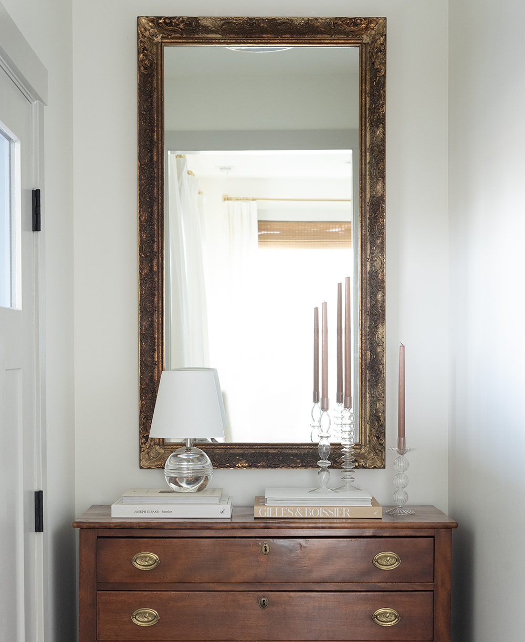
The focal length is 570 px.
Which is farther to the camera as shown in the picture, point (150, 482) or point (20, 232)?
point (150, 482)

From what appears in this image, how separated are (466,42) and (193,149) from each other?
3.19ft

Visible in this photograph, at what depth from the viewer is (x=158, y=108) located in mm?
2000

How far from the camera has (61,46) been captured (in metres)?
1.89

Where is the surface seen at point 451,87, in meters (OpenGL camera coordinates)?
(0.67, 0.83, -2.01)

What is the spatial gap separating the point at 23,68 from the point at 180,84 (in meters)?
0.65

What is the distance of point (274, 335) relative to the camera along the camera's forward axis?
2.01 m

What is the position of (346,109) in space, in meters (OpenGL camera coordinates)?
(0.30, 0.75, -2.02)

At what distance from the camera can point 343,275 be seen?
2.01m

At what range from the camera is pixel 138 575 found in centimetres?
169

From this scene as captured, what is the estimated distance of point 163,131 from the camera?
6.58 ft

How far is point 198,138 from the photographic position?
2.01 metres

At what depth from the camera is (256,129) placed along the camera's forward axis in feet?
6.62

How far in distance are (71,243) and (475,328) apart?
1.38 meters

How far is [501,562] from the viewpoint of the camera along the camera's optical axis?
158cm

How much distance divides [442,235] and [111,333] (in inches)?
48.4

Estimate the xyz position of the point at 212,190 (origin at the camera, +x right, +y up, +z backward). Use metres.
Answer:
(-0.18, 0.46, -2.01)

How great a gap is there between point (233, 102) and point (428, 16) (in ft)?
2.51

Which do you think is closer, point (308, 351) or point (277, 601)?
point (277, 601)

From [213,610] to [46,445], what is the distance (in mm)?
694
